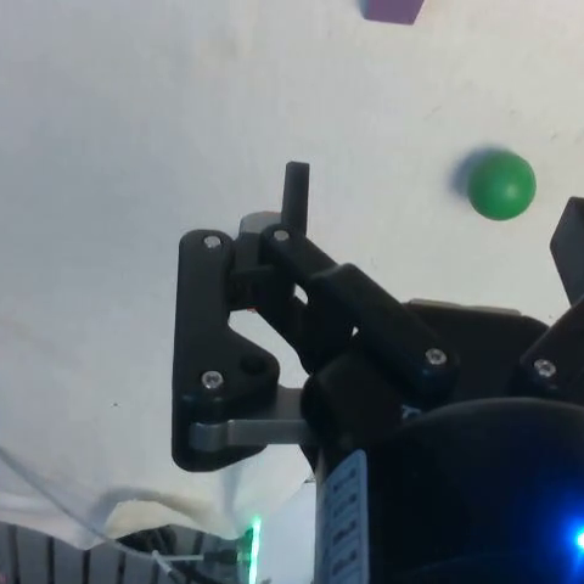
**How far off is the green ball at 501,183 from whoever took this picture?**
46.9 centimetres

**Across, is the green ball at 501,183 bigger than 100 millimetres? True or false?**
false

